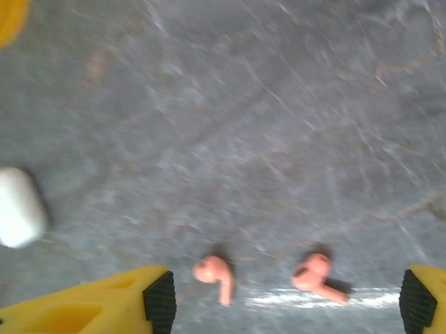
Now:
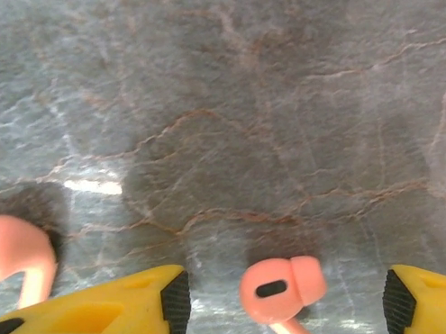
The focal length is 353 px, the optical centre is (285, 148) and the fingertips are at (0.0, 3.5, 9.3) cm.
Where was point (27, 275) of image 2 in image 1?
[221, 280]
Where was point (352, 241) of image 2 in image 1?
[350, 249]
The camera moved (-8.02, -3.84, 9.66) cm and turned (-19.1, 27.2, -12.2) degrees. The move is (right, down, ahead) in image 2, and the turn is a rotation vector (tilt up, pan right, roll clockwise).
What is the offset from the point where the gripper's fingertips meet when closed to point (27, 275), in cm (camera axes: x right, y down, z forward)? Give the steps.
Same point in image 1: (221, 280)
Lens distortion: small
Without the rotation = (221, 280) rotated by (19.1, -27.2, 12.2) degrees = (6, 132)
Shift in y = 132 − 275 = -143 px
Pixels from centre = 132 − 148 = -16 px
Depth = (focal length × move down − pixels from centre × move ahead) / shift = (353 × (-3.84) − (-16) × 9.66) / (-143) = (-1355.52 − (-154.56)) / (-143) = -1200.96 / (-143) = 8.4 cm
Right of the camera = (x − centre x) × depth / focal length = (27 − 285) × 8.4 / 353 = -6.1 cm
Down from the camera = (y − centre y) × depth / focal length = (275 − 148) × 8.4 / 353 = 3.0 cm
Offset = (right, down, depth) − fingertips = (-6.1, 3.0, 8.4) − (0.0, 3.5, 9.3) = (-6.1, -0.5, -0.9) cm
Between the fingers? no
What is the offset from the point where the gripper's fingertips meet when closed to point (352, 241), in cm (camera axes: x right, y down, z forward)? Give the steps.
Same point in image 1: (350, 249)
Lens distortion: small
Without the rotation = (350, 249) rotated by (19.1, -27.2, 12.2) degrees = (169, 122)
Shift in x = 169 − 352 = -183 px
Pixels from centre = 169 − 285 = -116 px
Depth = (focal length × move right − pixels from centre × move ahead) / shift = (353 × (-8.02) − (-116) × 9.66) / (-183) = (-2831.06 − (-1120.56)) / (-183) = -1710.5 / (-183) = 9.3 cm
Right of the camera = (x − centre x) × depth / focal length = (352 − 285) × 9.3 / 353 = 1.8 cm
Down from the camera = (y − centre y) × depth / focal length = (241 − 148) × 9.3 / 353 = 2.5 cm
Offset = (right, down, depth) − fingertips = (1.8, 2.5, 9.3) − (0.0, 3.5, 9.3) = (1.8, -1.0, 0.0) cm
Between the fingers? yes
